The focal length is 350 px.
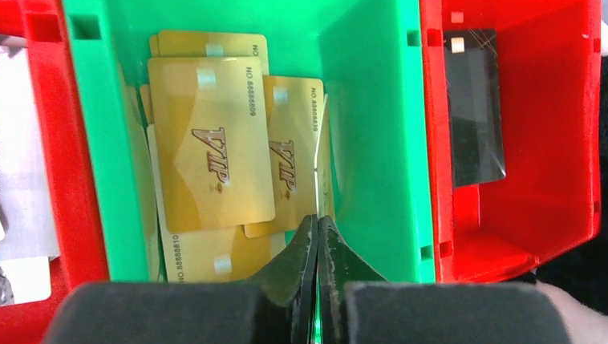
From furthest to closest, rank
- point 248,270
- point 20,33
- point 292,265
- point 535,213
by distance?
point 535,213 → point 248,270 → point 20,33 → point 292,265

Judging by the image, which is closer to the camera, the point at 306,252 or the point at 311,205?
the point at 306,252

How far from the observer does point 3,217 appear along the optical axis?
0.143m

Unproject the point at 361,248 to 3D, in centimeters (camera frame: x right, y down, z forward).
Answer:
(3.1, 4.1, 18.4)

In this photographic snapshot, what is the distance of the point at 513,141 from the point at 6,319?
28.8 cm

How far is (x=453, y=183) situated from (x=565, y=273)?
0.290 ft

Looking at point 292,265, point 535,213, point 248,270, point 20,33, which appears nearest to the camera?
point 292,265

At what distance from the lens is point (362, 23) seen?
159 millimetres

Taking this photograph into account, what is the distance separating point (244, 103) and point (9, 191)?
0.344ft

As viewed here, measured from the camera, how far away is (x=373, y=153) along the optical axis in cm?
16.6

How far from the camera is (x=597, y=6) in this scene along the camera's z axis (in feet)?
0.577

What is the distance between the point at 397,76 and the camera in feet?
0.463

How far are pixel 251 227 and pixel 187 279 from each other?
1.62 inches

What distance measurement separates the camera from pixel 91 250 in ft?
0.338

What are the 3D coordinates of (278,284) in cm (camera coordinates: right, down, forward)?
(-0.6, 2.5, 7.6)

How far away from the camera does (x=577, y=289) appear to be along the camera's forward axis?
0.638 ft

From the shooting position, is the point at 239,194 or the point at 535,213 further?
the point at 535,213

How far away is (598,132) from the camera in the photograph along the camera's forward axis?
184mm

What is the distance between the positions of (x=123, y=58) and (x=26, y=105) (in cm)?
4.6

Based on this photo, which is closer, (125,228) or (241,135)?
(125,228)

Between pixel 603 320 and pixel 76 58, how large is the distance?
0.878ft

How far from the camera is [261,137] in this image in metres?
0.184

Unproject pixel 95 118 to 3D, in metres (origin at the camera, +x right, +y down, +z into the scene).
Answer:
(-0.059, -0.015, 0.100)
